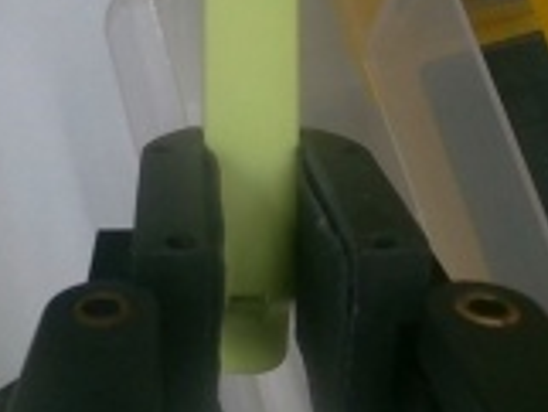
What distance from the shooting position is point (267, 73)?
0.09 meters

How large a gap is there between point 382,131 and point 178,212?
196 mm

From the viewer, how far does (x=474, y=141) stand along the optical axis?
0.18 meters

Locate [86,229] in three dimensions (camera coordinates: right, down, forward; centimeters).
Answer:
(-6.5, 0.8, 25.0)

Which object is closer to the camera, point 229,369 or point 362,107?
point 229,369

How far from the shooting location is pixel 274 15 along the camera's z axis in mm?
85

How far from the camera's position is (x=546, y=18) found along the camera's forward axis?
0.529ft

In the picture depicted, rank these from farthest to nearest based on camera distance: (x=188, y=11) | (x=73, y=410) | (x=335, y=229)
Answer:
(x=188, y=11) → (x=335, y=229) → (x=73, y=410)

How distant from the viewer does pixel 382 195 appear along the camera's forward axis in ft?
0.28

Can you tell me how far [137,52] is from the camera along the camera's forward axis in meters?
0.16

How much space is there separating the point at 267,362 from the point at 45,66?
198 millimetres

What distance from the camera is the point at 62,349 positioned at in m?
0.06

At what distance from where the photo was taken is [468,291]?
7.7 centimetres

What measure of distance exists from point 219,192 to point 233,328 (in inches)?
0.80

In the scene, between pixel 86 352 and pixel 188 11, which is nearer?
pixel 86 352

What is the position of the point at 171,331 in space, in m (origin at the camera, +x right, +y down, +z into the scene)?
(-0.011, 0.013, 0.075)

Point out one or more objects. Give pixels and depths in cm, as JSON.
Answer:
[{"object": "strip", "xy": [250, 103], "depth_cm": 8.7}]

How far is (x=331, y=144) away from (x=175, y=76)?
72 mm
